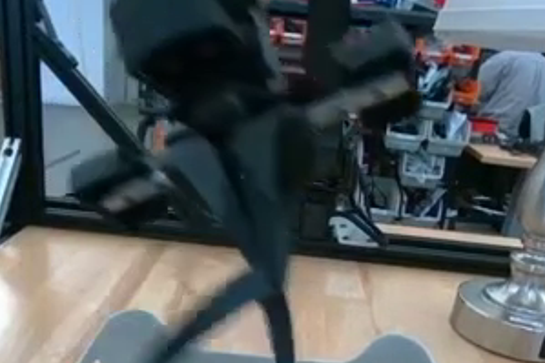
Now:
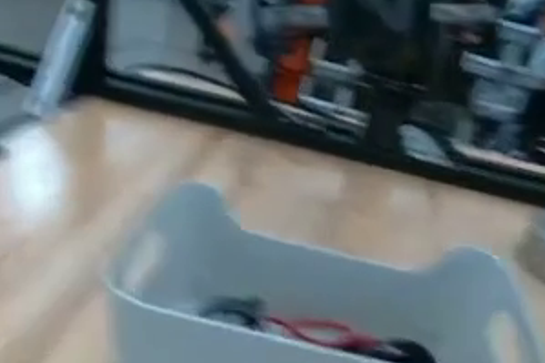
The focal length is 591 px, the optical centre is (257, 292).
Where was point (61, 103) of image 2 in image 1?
[3, 238]
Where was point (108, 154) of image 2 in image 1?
[53, 281]
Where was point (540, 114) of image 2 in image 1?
[465, 175]
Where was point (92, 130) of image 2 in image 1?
[35, 260]
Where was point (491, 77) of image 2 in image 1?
[414, 150]
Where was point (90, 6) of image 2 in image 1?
[22, 144]
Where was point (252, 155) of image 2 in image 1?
[191, 263]
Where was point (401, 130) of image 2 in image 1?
[331, 221]
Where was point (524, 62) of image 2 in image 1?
[441, 134]
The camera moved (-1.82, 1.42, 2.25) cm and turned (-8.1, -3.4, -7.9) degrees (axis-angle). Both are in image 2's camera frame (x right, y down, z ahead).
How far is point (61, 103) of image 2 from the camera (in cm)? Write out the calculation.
In image 1: (3, 238)
Lens distortion: small
Without the rotation = (3, 238) rotated by (8.1, 3.4, 7.9) degrees = (53, 122)
Parallax in y = 122 - 103 = 19 px
Pixels from centre = 122 - 292 = -170 px
Depth = (focal length × move down - pixels from centre × move ahead) / parallax = (591 × 1.42 - (-170) × 2.25) / 19 = (839.22 - (-382.5)) / 19 = 1221.72 / 19 = 64.3 cm
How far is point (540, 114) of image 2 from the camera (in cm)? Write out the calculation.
In image 1: (465, 175)
Lens distortion: small
Without the rotation = (465, 175) rotated by (8.1, 3.4, 7.9) degrees = (535, 116)
Parallax in x = 535 - 540 = -5 px, too small to triangulate
Estimated depth ≈ 212.8 cm
